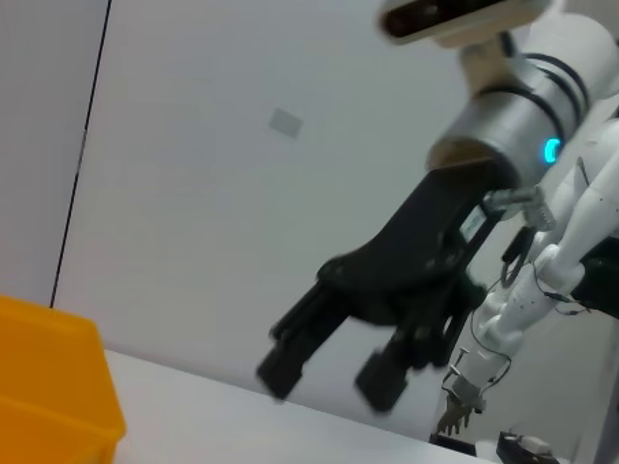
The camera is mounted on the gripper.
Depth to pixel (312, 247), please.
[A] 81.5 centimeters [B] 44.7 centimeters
A
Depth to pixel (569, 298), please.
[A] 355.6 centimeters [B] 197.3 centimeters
B
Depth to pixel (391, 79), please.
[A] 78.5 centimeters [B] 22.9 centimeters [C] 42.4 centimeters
A
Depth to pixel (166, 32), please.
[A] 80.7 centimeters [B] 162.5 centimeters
A
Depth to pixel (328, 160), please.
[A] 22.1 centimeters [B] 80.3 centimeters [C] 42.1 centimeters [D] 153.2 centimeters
B
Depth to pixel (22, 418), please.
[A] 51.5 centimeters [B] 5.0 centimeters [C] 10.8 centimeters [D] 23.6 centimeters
A
